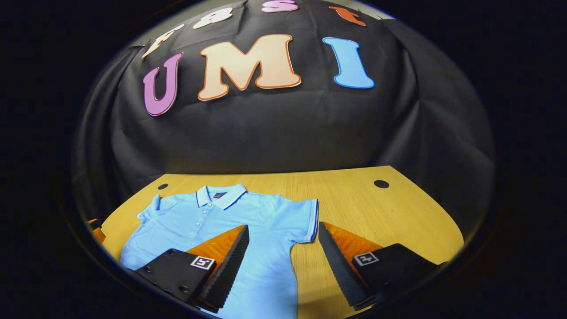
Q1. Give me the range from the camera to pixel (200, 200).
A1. 359 millimeters

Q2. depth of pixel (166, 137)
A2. 437 millimeters

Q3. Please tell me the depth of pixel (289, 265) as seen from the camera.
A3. 177 millimeters

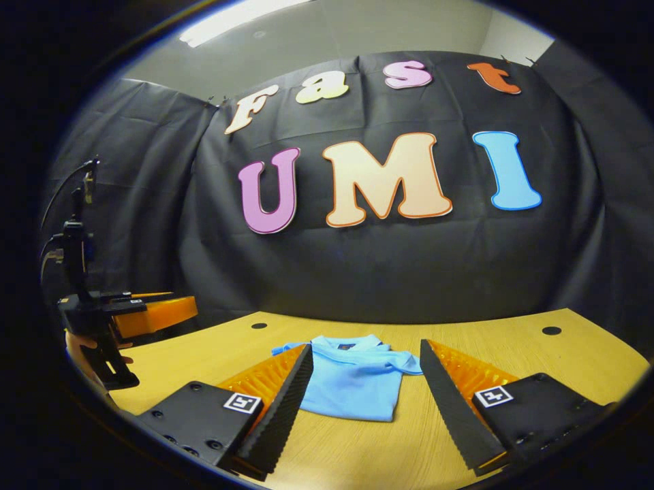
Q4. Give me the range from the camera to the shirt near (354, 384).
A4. 291 millimeters

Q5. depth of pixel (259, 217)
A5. 720 millimeters

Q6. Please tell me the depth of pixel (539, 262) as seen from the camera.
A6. 389 millimeters

